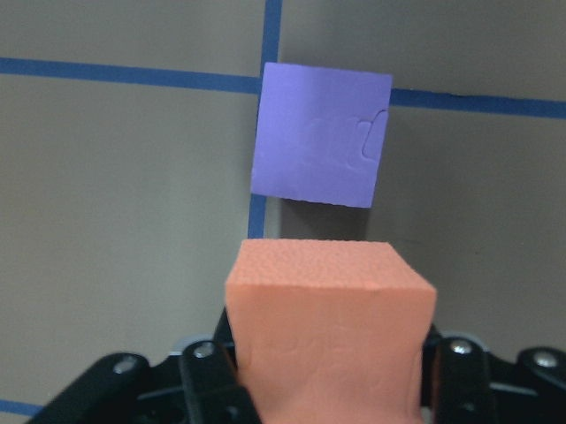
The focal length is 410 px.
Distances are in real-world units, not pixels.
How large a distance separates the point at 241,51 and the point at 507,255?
20.2cm

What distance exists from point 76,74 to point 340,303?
22.8cm

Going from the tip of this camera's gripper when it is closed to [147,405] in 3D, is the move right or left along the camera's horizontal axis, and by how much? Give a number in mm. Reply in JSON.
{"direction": "left", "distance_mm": 45}

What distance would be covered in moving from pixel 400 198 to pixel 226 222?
10.8 cm

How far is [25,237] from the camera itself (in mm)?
274

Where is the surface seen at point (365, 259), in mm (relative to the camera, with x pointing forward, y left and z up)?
(143, -26, -17)

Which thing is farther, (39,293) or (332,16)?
(39,293)

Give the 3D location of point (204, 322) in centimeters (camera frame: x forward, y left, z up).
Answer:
(27.4, 5.7, -7.4)

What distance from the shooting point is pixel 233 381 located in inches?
3.64

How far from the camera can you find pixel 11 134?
0.262m

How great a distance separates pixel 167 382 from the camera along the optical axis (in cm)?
9.9

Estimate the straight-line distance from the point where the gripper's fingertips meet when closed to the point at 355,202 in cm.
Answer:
5.7

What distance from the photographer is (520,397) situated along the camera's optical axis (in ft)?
0.303

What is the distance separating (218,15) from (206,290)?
16.9 centimetres

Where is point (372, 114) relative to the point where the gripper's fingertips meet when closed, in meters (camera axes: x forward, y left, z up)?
(0.027, -0.026, 0.082)

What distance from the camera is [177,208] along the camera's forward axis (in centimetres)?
26.3

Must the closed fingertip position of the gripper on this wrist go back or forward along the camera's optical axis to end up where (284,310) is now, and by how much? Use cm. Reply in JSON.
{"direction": "back", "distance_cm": 4.3}

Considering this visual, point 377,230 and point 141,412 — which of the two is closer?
point 141,412

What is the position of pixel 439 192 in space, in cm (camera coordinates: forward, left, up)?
(24.9, -9.0, 1.1)

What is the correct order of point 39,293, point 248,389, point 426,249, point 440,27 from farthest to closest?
point 39,293
point 426,249
point 440,27
point 248,389

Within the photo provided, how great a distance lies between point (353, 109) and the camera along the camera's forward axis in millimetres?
186

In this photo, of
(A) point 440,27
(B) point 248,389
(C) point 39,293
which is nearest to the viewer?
(B) point 248,389

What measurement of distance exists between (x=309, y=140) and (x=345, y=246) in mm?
57

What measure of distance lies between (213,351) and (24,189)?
227 millimetres

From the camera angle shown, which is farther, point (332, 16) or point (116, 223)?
point (116, 223)

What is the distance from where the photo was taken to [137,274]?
27.2 cm

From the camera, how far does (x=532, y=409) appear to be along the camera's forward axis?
91mm
